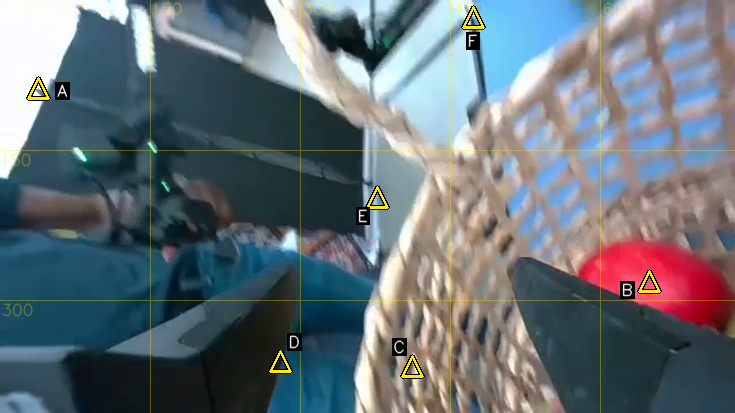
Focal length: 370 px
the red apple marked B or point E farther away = point E
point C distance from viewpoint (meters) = 0.204
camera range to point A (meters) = 1.631
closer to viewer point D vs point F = point D
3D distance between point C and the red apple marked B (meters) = 0.145
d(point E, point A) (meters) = 1.776
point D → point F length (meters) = 0.564
